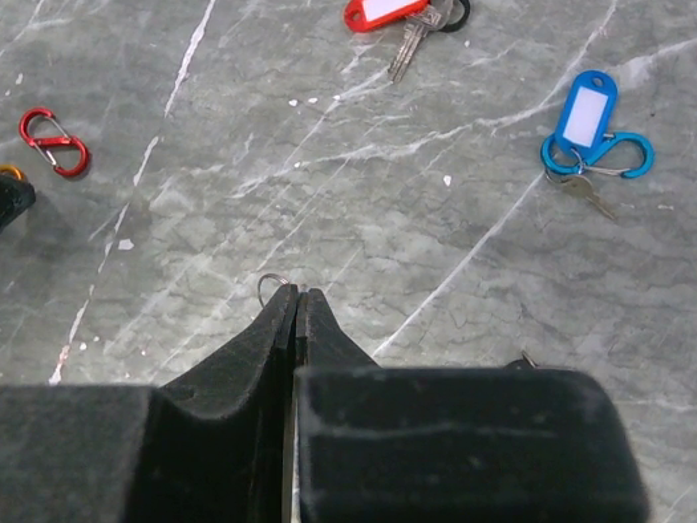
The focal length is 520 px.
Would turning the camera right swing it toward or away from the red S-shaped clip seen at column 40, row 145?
Away from
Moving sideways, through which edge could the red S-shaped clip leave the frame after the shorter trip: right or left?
Left
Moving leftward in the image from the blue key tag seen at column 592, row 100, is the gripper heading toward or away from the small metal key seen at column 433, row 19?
Toward
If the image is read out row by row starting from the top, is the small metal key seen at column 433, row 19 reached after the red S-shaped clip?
No
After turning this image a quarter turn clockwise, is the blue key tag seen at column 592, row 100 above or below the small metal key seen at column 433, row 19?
Below
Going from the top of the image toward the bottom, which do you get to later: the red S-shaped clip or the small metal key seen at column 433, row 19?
The red S-shaped clip
